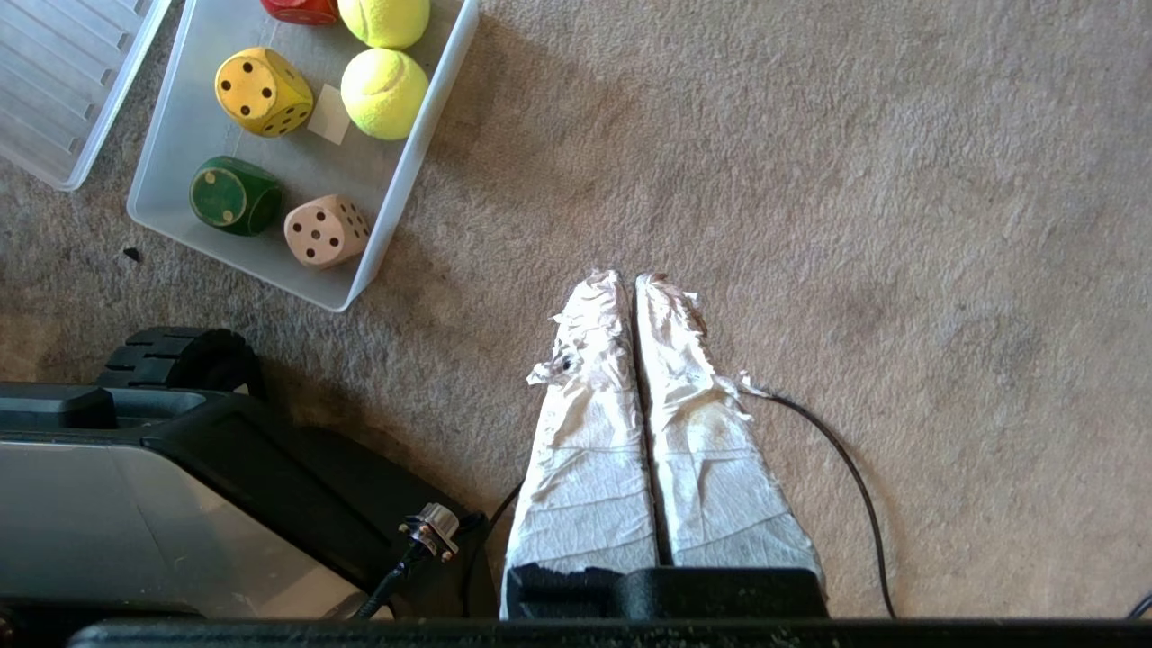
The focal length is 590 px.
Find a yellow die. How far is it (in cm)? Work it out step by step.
Position in the image: (262, 86)
Edges: (236, 120), (291, 65)
Size in the image = √((291 - 236)² + (120 - 65)²) = 78 px
True size ≈ 6.1 cm
Distance from the camera = focal length · true size / size in the image = 590 · 6.1 / 78 = 46.1 cm
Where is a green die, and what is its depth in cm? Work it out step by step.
Position in the image: (234, 194)
Edges: (223, 230), (248, 163)
Size in the image = √((248 - 223)² + (230 - 163)²) = 72 px
True size ≈ 5.8 cm
Distance from the camera = focal length · true size / size in the image = 590 · 5.8 / 72 = 47.5 cm
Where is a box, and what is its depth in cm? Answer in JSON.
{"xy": [365, 169], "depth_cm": 50.4}
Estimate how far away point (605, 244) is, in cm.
51.6
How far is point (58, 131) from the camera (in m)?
0.500
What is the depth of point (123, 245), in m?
0.527
